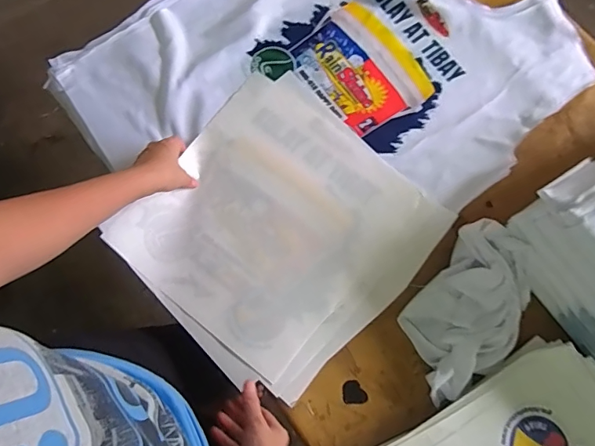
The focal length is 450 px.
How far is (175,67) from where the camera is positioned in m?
0.692

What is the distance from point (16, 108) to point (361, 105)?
126.0cm

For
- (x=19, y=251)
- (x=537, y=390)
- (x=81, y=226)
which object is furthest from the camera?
(x=537, y=390)

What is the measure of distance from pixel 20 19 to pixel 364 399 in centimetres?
168.4

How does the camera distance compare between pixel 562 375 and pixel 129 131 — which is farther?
pixel 129 131

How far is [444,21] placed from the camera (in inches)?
29.83

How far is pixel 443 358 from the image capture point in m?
0.625

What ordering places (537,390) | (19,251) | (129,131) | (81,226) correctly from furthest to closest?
(129,131)
(537,390)
(81,226)
(19,251)

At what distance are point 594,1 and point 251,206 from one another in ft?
6.282

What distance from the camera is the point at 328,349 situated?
616mm

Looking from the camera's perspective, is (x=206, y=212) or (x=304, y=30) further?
(x=304, y=30)

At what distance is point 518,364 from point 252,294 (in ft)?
1.173

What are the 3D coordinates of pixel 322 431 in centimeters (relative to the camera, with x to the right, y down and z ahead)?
(3.2, 27.5, 59.7)

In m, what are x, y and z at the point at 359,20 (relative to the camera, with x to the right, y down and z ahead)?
(0.099, -0.327, 0.751)

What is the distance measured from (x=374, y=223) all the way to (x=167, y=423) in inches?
15.21

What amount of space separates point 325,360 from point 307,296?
0.089m

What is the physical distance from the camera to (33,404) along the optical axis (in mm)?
243

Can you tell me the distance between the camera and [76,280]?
132.9 centimetres

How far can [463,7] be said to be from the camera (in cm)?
77.1

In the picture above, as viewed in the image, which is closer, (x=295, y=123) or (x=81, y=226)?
(x=81, y=226)

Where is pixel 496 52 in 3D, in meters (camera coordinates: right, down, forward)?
(0.315, -0.270, 0.754)

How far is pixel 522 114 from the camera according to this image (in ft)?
2.385

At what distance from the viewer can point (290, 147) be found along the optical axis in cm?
68.4
